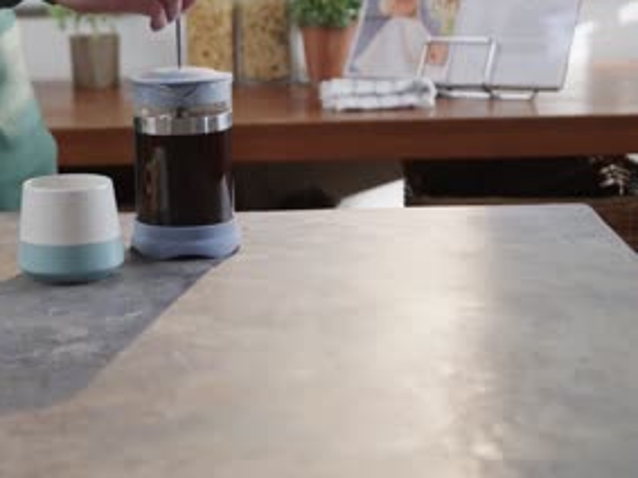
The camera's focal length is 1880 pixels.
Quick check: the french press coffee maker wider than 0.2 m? no
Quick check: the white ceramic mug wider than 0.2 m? no
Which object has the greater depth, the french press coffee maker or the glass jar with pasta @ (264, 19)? glass jar with pasta
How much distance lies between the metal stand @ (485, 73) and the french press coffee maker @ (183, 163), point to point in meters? 1.17
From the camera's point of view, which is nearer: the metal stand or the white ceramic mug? white ceramic mug
